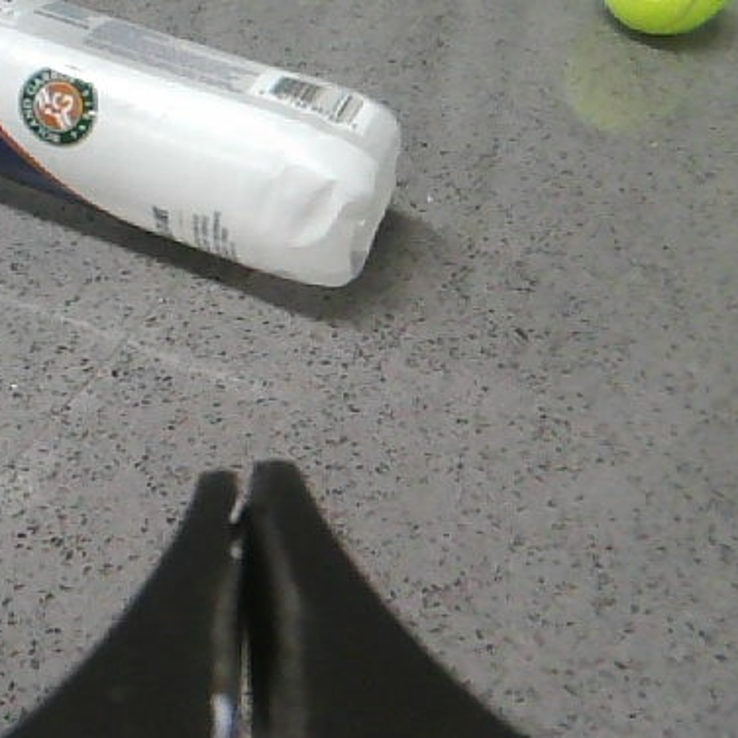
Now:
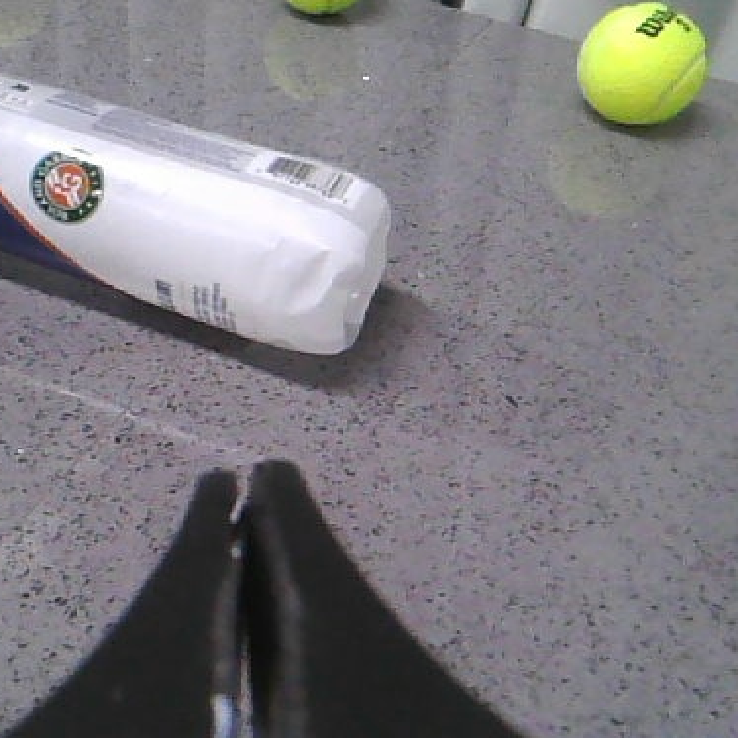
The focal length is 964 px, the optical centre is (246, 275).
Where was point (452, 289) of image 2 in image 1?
[462, 214]
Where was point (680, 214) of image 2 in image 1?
[701, 133]
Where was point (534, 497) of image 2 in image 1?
[543, 434]
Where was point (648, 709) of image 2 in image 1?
[653, 652]
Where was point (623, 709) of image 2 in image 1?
[627, 653]
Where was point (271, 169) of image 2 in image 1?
[275, 91]
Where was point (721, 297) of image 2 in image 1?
out of view
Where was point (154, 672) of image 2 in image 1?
on the gripper
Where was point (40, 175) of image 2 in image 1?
[29, 94]
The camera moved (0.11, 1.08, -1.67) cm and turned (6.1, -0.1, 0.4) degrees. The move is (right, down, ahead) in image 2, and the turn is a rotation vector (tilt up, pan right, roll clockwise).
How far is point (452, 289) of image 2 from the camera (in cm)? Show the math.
Match in image 1: (462, 214)
Lens distortion: small
Corrected for the turn = (462, 214) rotated by (-6.1, 0.1, -0.4) degrees = (463, 315)
Parallax in y = 315 - 289 = 26 px
Pixels from centre = 315 - 275 = 40 px
Depth = (focal length · move down - pixels from centre · move ahead) / parallax = (964 · 1.08 - 40 · (-1.67)) / 26 = (1041.12 - (-66.8)) / 26 = 1107.92 / 26 = 42.6 cm
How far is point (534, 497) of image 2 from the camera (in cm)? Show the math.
Match in image 1: (543, 434)
Lens distortion: small
Corrected for the turn = (543, 434) rotated by (-6.1, 0.1, -0.4) degrees = (553, 540)
Parallax in y = 540 - 497 = 43 px
Pixels from centre = 540 - 275 = 265 px
Depth = (focal length · move down - pixels from centre · move ahead) / parallax = (964 · 1.08 - 265 · (-1.67)) / 43 = (1041.12 - (-442.55)) / 43 = 1483.67 / 43 = 34.5 cm
